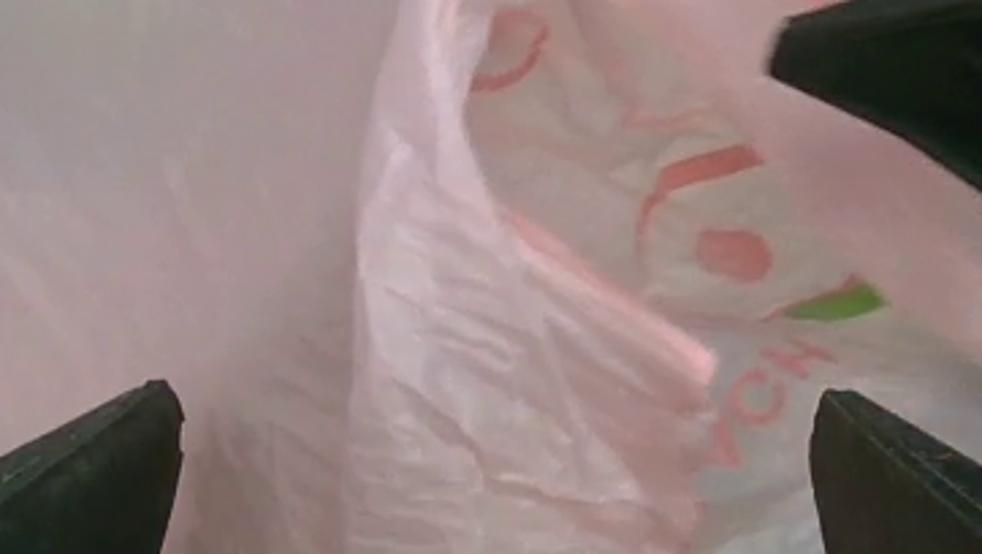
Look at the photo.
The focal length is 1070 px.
How far across, left or right, is the bag seen at (256, 14) from the jaws? Left 9.0cm
What's the approach-axis offset to the bag seen at (256, 14) from the fingertips? 22.0cm
